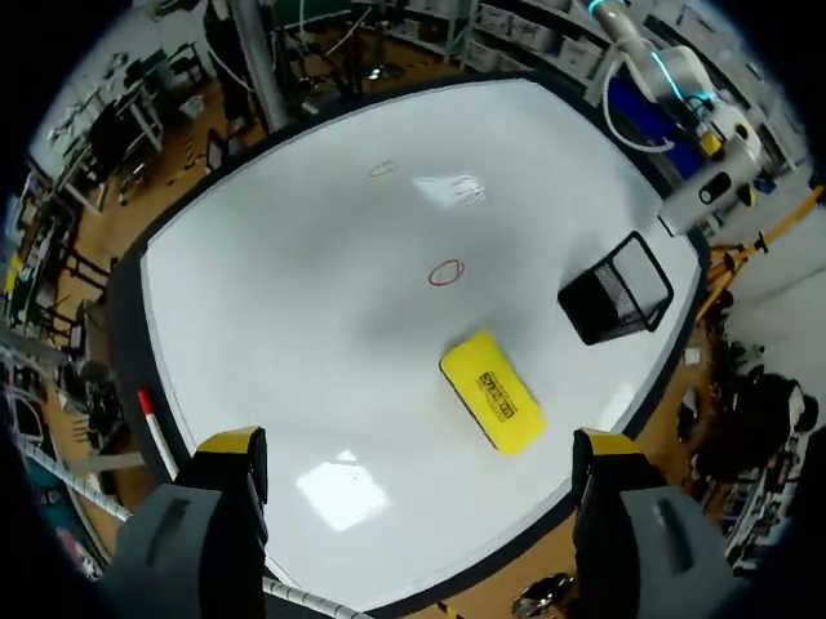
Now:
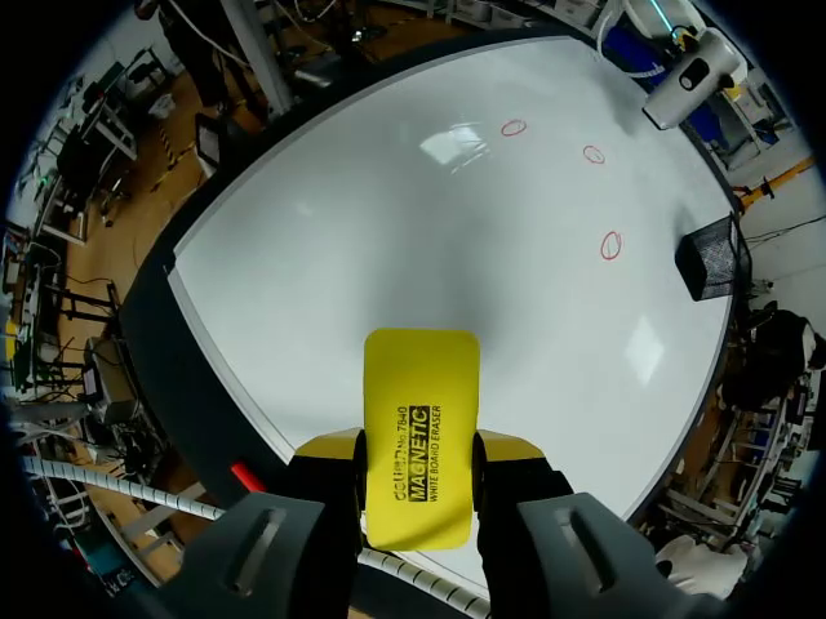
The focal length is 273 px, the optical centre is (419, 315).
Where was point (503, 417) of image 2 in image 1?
[291, 401]
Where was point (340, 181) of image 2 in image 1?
[242, 212]
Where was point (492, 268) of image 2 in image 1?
[309, 283]
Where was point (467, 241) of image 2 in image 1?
[298, 261]
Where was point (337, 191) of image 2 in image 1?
[238, 219]
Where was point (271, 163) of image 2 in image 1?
[213, 193]
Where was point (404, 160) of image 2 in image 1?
[283, 199]
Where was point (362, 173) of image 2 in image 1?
[255, 207]
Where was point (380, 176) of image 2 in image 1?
[264, 210]
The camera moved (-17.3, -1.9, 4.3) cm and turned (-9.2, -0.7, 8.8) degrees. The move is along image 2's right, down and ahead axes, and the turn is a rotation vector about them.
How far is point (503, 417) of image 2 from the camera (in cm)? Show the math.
In image 1: (291, 401)
Lens distortion: too large to triangulate
Depth: about 19.8 cm
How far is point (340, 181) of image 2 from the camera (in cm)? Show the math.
In image 1: (242, 212)
Lens distortion: too large to triangulate
Depth: about 21.4 cm
